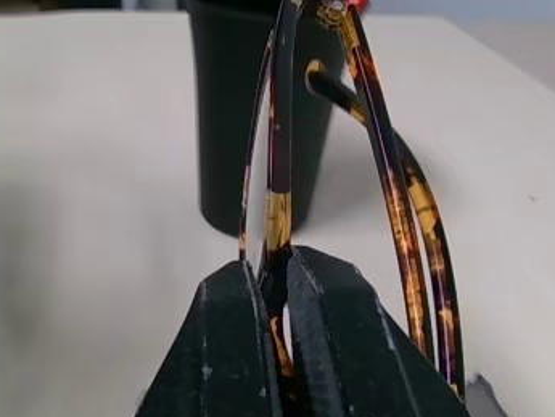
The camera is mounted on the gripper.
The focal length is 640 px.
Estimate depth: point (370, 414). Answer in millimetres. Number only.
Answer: 62
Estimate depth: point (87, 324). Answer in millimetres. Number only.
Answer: 257
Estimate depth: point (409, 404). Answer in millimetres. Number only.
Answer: 64
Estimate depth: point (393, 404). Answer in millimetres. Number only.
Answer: 63
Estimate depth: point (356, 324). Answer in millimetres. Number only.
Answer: 72
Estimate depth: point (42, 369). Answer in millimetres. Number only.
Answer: 233
